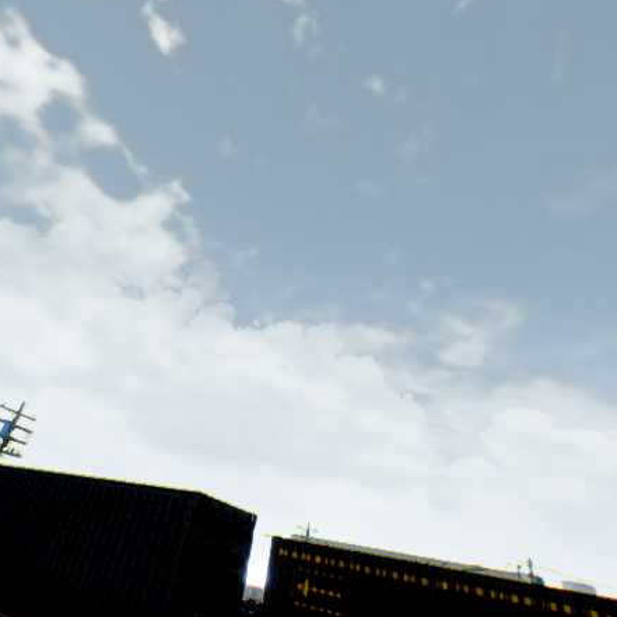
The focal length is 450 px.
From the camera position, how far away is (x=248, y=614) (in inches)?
1076

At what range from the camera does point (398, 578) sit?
51.1 feet

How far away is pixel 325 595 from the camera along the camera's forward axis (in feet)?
53.0

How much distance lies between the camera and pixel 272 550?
57.3 ft

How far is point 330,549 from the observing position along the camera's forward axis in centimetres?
1674

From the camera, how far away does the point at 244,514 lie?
12265 mm

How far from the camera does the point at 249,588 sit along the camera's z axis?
69.4 meters

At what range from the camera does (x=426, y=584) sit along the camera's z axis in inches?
599
